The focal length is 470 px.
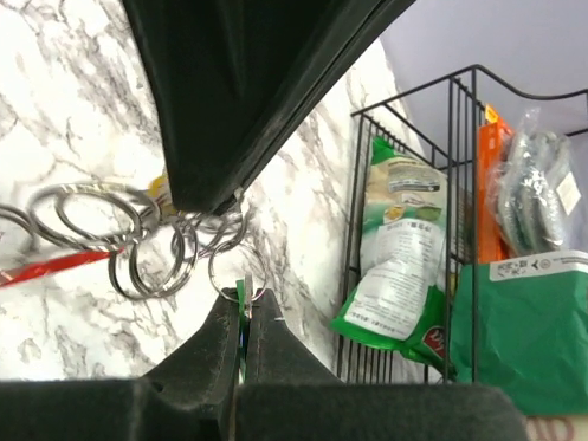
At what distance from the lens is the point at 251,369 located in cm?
8.3

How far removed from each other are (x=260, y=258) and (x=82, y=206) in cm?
18.6

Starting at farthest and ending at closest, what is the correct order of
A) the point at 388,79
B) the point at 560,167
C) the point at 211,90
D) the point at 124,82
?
1. the point at 388,79
2. the point at 560,167
3. the point at 124,82
4. the point at 211,90

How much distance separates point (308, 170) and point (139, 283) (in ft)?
0.839

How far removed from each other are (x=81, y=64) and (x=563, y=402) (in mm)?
484

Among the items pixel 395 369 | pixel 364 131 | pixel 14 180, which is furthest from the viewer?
pixel 364 131

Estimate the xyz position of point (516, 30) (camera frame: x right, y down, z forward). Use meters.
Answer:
(0.283, -0.243, 0.613)

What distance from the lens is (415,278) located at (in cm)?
48.5

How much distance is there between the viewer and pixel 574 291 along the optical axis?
374 mm

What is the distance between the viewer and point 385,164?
1.939ft

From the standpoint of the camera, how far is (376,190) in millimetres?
584

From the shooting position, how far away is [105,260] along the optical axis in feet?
1.218

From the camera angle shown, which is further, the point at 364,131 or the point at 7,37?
the point at 364,131

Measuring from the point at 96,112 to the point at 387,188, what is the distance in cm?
34.2

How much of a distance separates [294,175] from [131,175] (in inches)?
7.76

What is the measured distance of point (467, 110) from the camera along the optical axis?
1.834 feet

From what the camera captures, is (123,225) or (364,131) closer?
(123,225)

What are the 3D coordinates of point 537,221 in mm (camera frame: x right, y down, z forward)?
(236, 1, 461)

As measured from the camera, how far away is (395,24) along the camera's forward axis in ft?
2.313

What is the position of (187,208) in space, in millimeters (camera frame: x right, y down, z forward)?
(-29, -3, 124)

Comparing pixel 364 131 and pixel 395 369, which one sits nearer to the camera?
pixel 395 369

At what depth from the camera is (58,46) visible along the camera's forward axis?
37.7 centimetres

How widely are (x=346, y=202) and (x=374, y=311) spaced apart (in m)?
0.166
